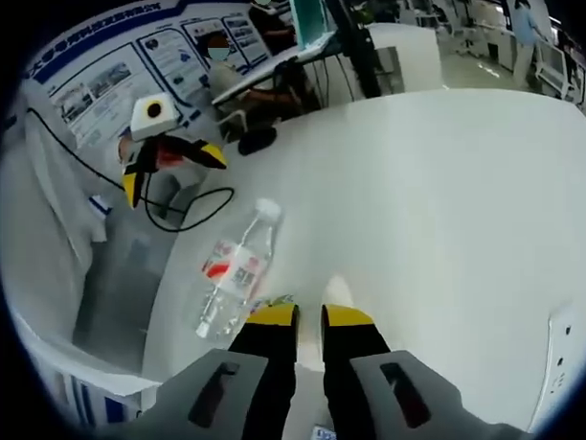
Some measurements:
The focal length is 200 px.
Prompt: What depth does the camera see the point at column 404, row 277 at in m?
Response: 0.158 m.

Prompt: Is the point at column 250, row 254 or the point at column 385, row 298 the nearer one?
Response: The point at column 385, row 298.

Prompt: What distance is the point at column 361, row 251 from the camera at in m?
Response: 0.193 m.

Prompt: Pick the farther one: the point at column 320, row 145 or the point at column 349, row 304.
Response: The point at column 320, row 145.

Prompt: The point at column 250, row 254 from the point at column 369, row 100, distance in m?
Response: 0.387 m.

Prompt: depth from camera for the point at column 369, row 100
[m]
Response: 0.356 m.

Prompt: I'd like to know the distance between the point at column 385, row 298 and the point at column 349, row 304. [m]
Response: 0.033 m.

